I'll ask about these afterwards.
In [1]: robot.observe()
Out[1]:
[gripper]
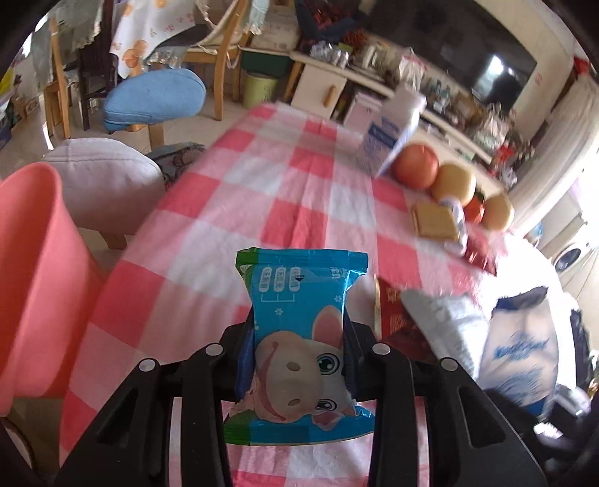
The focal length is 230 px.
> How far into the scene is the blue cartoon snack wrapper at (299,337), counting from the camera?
About 9.0 cm
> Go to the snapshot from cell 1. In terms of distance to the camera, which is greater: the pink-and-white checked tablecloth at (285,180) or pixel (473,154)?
Pixel (473,154)
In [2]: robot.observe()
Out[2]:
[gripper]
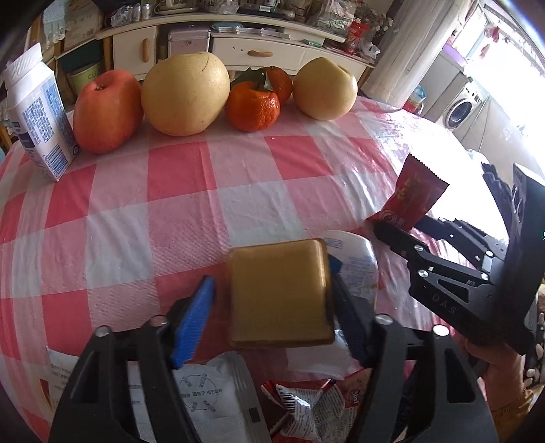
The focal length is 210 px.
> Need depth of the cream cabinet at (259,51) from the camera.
About 87.9 cm
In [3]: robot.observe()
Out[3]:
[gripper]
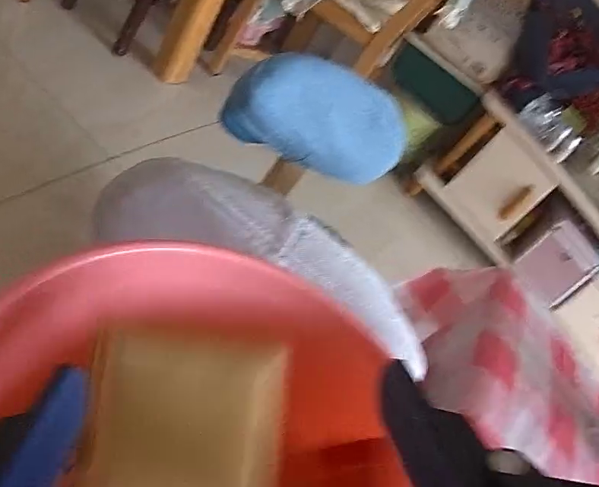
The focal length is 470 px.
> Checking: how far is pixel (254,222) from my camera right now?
About 28.5 cm
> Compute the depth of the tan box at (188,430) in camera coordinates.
About 12.7 cm
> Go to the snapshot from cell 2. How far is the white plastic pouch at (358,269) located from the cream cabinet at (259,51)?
About 126.7 cm
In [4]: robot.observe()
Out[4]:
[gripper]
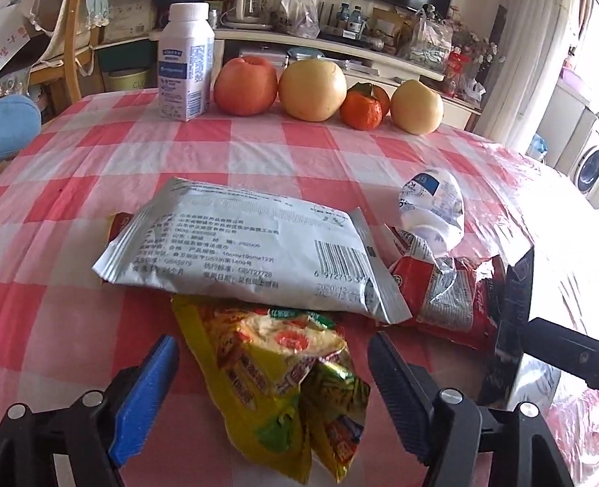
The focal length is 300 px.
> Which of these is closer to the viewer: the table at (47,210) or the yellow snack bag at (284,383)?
The yellow snack bag
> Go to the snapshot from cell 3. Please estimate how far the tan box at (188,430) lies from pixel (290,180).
About 52.4 cm
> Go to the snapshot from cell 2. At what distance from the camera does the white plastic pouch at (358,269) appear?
About 12.2 cm
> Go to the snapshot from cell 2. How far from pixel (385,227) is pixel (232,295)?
About 13.4 cm
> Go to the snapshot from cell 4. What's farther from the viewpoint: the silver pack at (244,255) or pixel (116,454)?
The silver pack at (244,255)
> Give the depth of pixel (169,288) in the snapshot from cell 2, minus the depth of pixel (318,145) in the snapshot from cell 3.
-43.5 cm
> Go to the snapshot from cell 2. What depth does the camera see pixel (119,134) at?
About 12.9 cm
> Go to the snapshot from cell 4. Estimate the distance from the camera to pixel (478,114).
About 142.7 cm
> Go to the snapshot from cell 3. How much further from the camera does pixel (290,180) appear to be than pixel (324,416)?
About 41.1 cm
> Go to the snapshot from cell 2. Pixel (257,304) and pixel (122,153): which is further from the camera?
Pixel (122,153)
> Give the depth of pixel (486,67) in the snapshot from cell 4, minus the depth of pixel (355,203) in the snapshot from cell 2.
112.5 cm
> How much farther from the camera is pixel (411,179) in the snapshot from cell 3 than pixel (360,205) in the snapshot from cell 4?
128.2 cm
